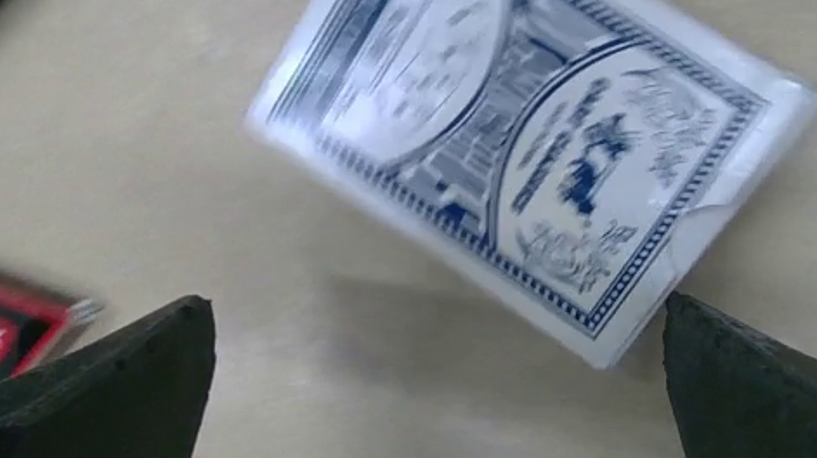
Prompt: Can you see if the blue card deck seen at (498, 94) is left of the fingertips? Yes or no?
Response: no

